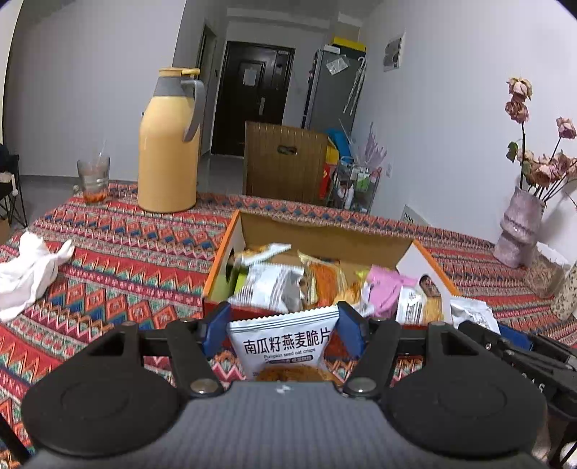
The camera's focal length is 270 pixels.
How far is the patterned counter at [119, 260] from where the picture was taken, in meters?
~0.361 m
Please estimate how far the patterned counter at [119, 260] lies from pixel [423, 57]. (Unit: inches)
~78.5 in
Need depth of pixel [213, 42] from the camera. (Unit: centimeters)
~305.0 cm
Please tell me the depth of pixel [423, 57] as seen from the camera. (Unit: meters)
~1.331 m
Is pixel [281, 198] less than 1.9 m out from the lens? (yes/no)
yes
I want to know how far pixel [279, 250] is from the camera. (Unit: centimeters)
~32.5 cm
